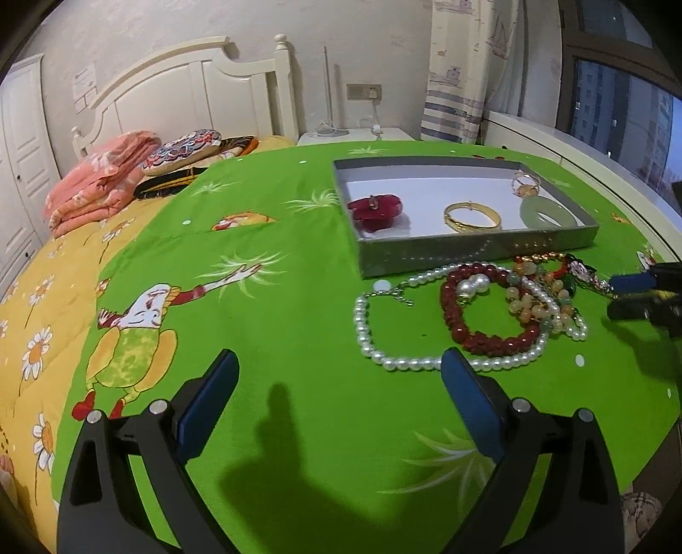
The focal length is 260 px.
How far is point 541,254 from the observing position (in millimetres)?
196

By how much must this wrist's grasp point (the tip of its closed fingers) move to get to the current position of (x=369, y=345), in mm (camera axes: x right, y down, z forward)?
(17, 3, 17)

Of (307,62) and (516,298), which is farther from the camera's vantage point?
(307,62)

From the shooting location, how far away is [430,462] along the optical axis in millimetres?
100

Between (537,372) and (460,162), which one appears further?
(460,162)

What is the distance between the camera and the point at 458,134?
2.920ft

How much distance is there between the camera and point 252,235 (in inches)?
9.53

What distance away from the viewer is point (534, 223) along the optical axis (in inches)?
8.50

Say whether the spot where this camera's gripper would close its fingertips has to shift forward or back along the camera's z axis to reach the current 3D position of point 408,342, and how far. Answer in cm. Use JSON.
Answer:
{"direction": "forward", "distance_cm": 2.1}

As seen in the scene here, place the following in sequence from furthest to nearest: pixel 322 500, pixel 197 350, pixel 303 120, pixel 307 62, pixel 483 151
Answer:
pixel 303 120
pixel 307 62
pixel 483 151
pixel 197 350
pixel 322 500

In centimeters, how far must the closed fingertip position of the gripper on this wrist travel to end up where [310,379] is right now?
2.7

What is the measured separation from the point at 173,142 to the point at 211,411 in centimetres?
124.2

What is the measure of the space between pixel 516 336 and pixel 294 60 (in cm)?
140.4

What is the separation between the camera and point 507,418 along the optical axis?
62 millimetres

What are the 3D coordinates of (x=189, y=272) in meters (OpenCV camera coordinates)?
(-0.135, -0.007, 0.209)

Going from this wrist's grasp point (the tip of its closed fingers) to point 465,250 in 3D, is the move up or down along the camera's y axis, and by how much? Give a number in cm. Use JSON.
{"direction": "up", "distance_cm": 5.7}

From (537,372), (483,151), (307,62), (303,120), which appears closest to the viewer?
(537,372)

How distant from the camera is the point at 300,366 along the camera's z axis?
144 mm

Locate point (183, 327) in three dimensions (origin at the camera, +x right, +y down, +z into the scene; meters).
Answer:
(-0.116, 0.035, 0.167)

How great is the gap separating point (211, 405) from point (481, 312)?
16.7cm

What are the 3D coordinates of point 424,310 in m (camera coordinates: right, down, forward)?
(0.056, 0.020, 0.168)

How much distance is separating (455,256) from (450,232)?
4.8cm

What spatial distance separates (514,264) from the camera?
0.618 ft

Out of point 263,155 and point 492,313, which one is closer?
point 492,313

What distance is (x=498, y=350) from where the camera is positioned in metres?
0.13

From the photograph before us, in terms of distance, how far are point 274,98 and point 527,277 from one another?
134.6 centimetres

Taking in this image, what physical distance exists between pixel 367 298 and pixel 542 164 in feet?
1.84
